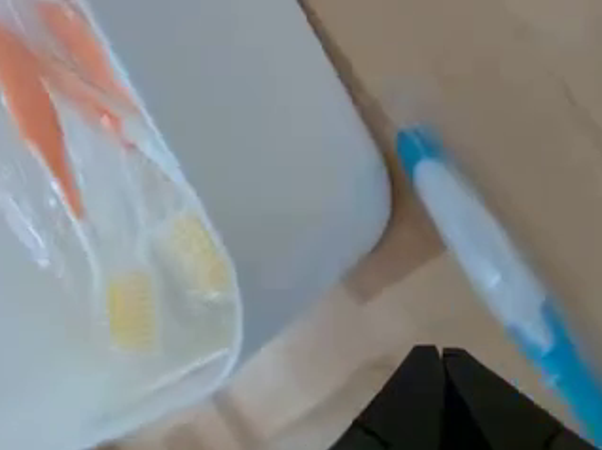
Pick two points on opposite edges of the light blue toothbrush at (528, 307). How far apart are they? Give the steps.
True size ≈ 1.5 cm
Endpoints: (505, 324), (548, 293)
Apparent size = √((548 − 505)² + (324 − 293)²) = 53 px
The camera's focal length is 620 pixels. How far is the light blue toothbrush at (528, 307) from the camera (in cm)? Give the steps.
Depth = focal length × true size ÷ apparent size = 620 × 1.5 ÷ 53 = 17.5 cm
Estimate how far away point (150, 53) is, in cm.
13.7
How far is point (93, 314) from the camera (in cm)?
24.1
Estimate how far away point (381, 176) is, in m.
0.174
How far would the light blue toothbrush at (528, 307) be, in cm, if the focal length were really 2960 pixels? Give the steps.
Depth = focal length × true size ÷ apparent size = 2960 × 1.5 ÷ 53 = 83.8 cm
